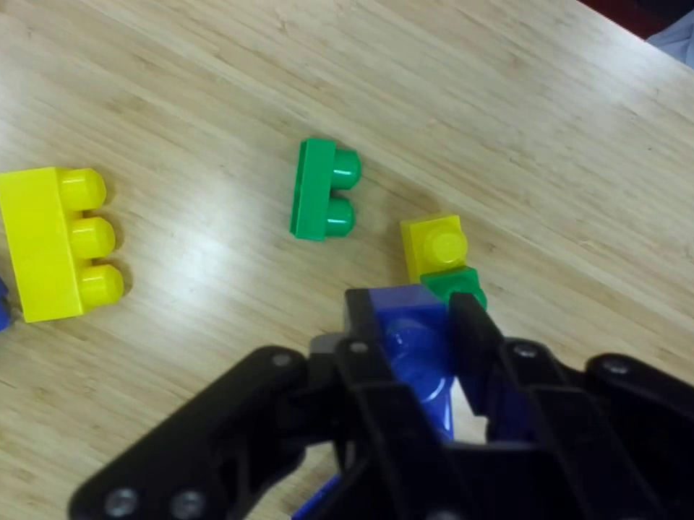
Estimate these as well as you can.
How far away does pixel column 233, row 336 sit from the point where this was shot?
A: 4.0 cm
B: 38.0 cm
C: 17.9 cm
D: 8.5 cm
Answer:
B
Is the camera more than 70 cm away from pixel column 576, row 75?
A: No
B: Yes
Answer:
A
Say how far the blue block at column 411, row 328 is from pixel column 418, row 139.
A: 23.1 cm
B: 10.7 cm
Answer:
A
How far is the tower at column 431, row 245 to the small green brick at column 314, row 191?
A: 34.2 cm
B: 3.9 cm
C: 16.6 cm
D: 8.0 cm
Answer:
D
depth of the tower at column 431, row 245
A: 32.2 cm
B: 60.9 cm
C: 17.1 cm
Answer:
A
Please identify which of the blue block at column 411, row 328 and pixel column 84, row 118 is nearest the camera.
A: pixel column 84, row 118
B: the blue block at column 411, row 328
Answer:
B
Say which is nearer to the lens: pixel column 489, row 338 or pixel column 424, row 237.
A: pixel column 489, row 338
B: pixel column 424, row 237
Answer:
A
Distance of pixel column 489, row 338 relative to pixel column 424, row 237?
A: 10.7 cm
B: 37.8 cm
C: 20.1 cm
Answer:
C
